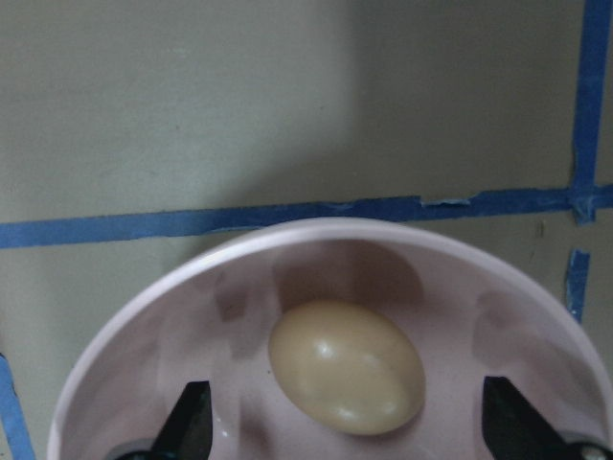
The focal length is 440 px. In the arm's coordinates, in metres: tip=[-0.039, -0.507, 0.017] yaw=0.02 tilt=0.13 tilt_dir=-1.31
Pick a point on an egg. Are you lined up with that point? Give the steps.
Egg: at (347, 366)
Going straight down, the gripper lands at: (343, 391)
Offset right in the picture ≈ 0.000 m
Offset up in the picture ≈ 0.016 m
Picture right, in the arm's axes = (cos(yaw), sin(yaw)) = (cos(0.02), sin(0.02)) = (1.000, 0.020)
Picture up, in the arm's axes = (-sin(yaw), cos(yaw)) = (-0.020, 1.000)
Move = offset right × picture right + offset up × picture up = 0.000 × (1.000, 0.020) + 0.016 × (-0.020, 1.000) = (0.000, 0.016) m
New position = tip + move = (-0.039, -0.507) + (0.000, 0.016) = (-0.039, -0.491) m
Length of the move = √(0.000² + 0.016²) = 0.016 m
Lined up (within 0.02 m)? 0.016 < 0.02, so yes
